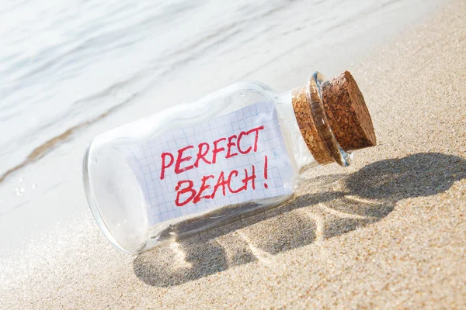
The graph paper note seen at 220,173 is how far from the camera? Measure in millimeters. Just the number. 329
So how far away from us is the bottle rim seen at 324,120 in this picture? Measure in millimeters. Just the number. 300
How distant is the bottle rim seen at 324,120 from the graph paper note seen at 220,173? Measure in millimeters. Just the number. 59
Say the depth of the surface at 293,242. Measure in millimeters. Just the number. 312
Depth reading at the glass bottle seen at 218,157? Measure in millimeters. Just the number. 329
